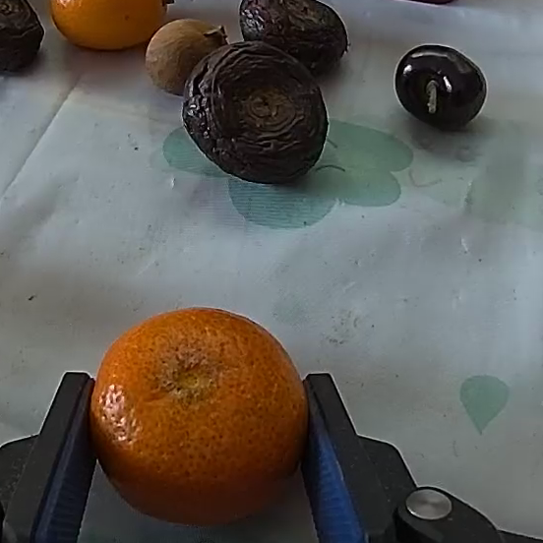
width (the mandarin) = 3.8 centimetres.
the mandarin distance from viewpoint = 9.7 centimetres.
